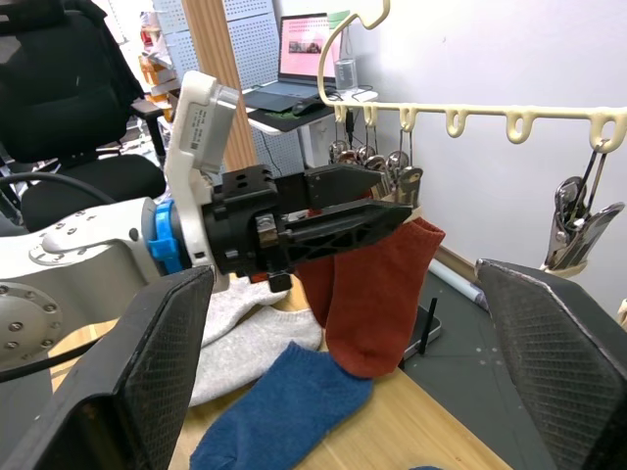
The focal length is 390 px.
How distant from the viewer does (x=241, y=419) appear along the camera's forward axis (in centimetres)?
33.3

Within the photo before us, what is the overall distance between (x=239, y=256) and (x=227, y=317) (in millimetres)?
266

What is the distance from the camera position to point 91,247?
19.1 centimetres

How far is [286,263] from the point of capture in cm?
20.1

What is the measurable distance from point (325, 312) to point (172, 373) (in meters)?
0.28

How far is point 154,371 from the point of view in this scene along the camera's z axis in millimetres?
68

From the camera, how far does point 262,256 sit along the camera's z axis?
20.4cm

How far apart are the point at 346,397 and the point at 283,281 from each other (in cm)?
18.1

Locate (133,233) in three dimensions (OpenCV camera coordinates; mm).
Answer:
(-92, 0, 194)

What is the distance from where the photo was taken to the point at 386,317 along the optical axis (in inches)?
13.43

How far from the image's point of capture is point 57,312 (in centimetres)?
19.5

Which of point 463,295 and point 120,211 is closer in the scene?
point 120,211

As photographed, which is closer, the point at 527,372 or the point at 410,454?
the point at 527,372

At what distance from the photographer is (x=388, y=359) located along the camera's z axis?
35.3 cm

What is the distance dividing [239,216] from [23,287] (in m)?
0.11

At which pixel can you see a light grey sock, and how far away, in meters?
(245, 338), 0.418 meters

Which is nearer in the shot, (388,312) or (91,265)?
(91,265)

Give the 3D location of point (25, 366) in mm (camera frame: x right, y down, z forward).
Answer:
(-157, 72, 207)
